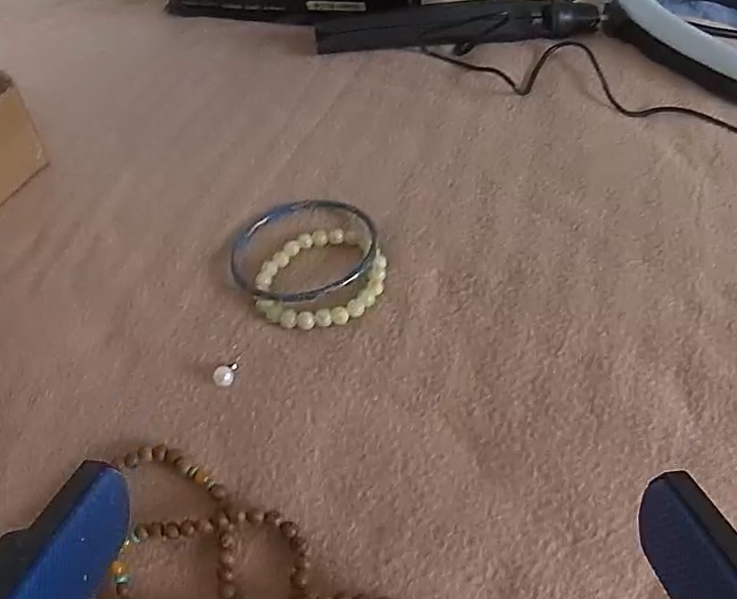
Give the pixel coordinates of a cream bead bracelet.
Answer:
(324, 281)

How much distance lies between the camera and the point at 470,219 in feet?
0.996

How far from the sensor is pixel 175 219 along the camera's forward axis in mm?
319

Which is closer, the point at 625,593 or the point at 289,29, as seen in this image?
the point at 625,593

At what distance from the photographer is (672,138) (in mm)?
341

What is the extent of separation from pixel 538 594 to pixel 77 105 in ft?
1.408

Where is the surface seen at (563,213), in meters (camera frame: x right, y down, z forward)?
(0.099, -0.043, 0.304)

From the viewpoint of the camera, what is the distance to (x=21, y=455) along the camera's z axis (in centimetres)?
23.5

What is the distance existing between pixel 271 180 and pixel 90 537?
0.263 m

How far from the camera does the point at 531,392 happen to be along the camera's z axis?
9.48 inches

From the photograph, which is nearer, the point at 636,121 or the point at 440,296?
the point at 440,296

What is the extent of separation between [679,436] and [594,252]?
0.102 m

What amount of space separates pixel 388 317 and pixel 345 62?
0.731 feet

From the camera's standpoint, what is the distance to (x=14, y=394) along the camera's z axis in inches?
10.04

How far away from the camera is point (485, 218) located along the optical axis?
304mm

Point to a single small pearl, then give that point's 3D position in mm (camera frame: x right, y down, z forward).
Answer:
(226,373), at (-59, 31, 251)

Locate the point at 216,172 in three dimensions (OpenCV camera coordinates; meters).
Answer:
(-0.087, -0.072, 0.342)

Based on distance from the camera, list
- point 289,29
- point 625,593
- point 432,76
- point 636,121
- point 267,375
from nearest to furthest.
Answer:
point 625,593 < point 267,375 < point 636,121 < point 432,76 < point 289,29

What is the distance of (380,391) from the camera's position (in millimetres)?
246
